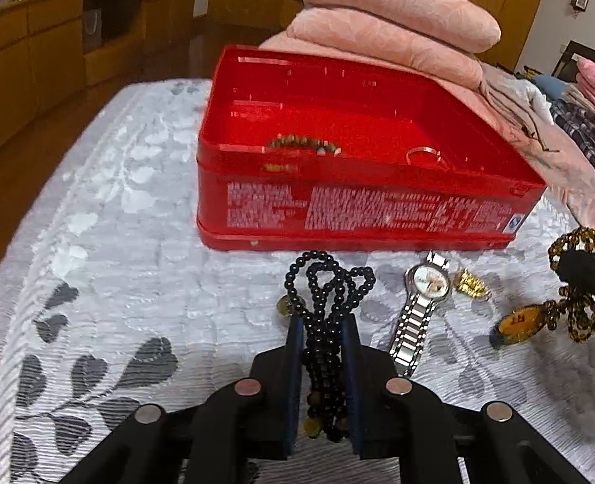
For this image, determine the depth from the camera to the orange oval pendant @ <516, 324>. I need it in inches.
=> The depth is 6.1 inches.
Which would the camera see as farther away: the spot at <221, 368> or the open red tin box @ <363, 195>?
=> The open red tin box @ <363, 195>.
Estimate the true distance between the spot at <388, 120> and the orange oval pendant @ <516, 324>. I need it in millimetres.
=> That's roughly 298 millimetres.
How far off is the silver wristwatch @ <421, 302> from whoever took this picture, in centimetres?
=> About 17.6 centimetres.
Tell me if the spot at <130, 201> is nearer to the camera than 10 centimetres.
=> No
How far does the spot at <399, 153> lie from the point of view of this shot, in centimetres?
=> 31.6 centimetres or so.
